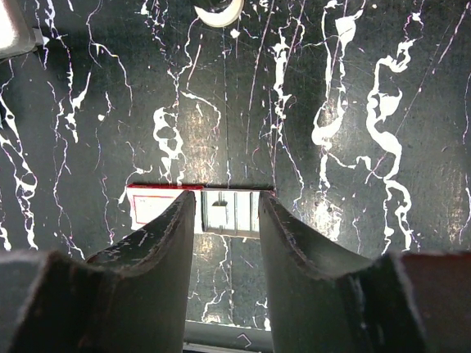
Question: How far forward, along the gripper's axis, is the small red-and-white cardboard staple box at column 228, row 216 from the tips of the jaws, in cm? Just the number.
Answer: 5.6

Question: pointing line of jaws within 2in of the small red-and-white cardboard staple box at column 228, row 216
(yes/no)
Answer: no

